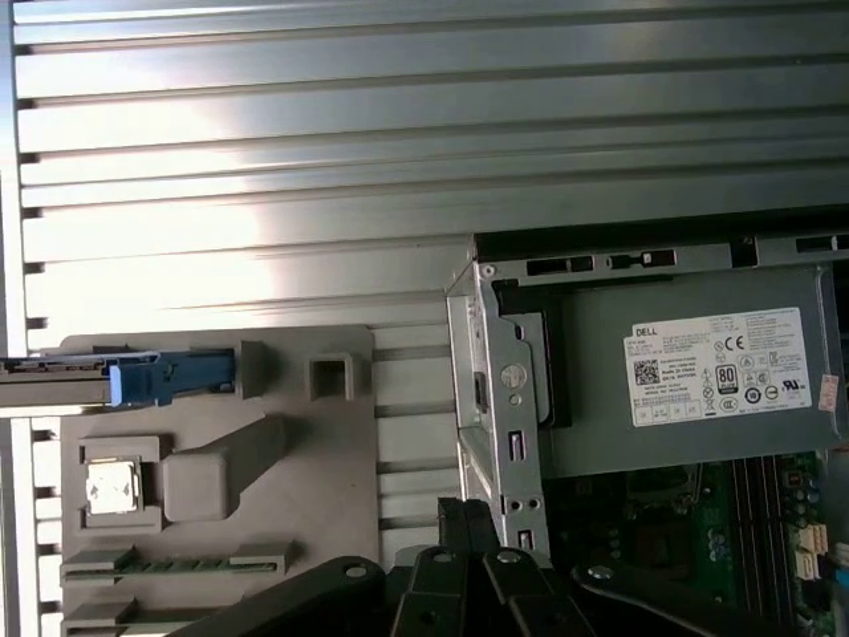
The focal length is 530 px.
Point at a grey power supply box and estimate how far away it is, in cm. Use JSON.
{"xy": [690, 385], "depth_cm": 22.0}
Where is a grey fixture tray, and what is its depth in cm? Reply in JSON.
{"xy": [333, 465], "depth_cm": 36.7}
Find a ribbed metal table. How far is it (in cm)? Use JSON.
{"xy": [399, 133], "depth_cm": 38.0}
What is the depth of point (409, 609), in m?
0.09
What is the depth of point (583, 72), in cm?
38.4
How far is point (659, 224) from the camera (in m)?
0.21
